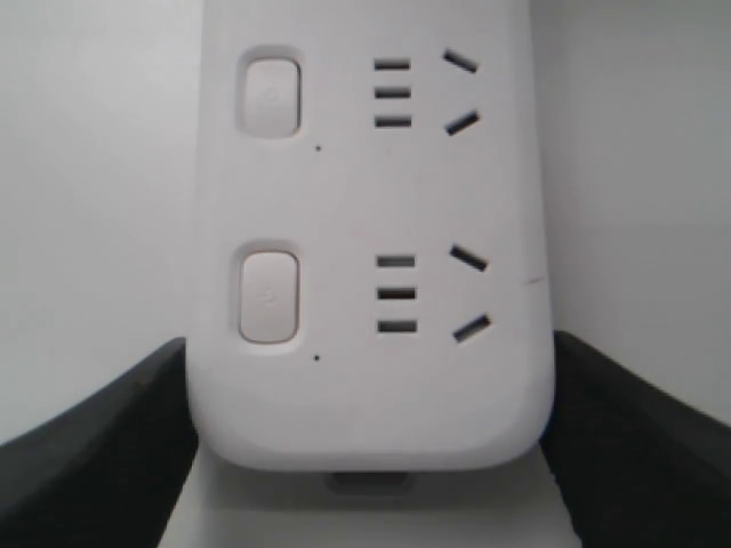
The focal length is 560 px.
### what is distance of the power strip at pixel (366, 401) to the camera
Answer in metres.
Approx. 0.103 m.

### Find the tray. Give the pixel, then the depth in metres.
No tray visible.

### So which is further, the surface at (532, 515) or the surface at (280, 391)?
The surface at (532, 515).

